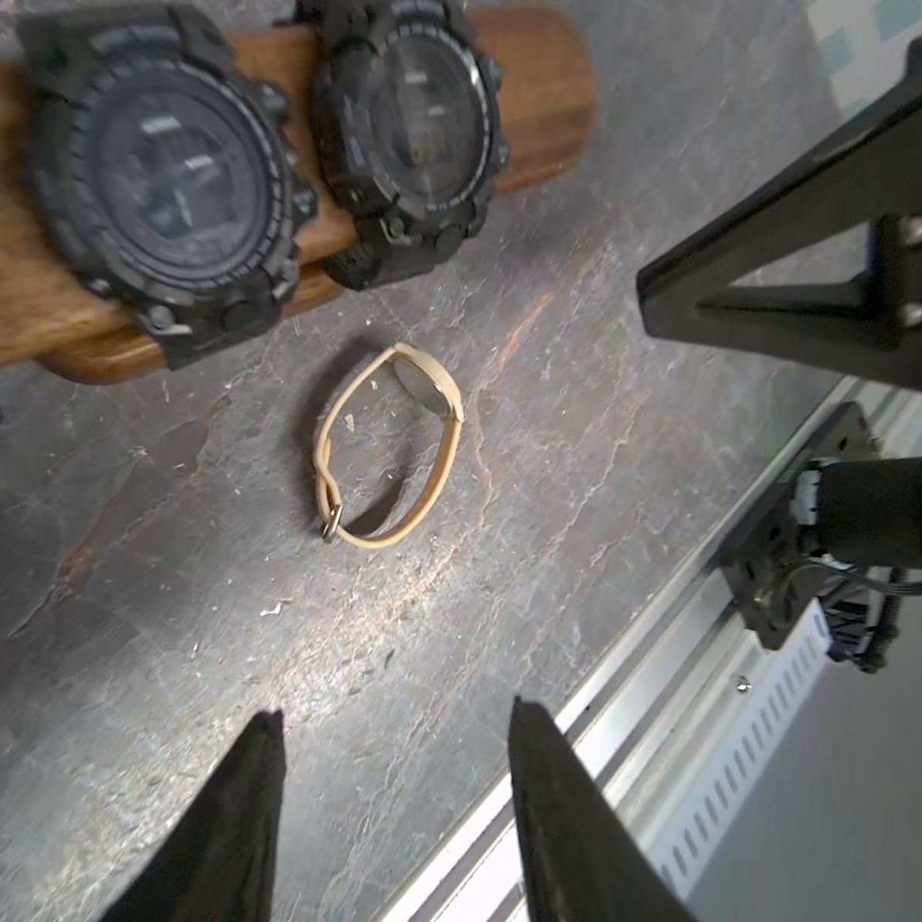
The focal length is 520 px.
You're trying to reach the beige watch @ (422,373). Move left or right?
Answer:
In the photo, the beige watch @ (422,373) is found to the right of the gripper.
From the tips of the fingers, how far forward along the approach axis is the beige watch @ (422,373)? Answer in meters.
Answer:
To be level with the beige watch @ (422,373), the gripper must still advance 0.123 meters.
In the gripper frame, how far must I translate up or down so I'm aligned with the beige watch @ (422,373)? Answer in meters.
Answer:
The gripper's vertical error to the beige watch @ (422,373), expressed in its own frame, is 0.024 meters up.
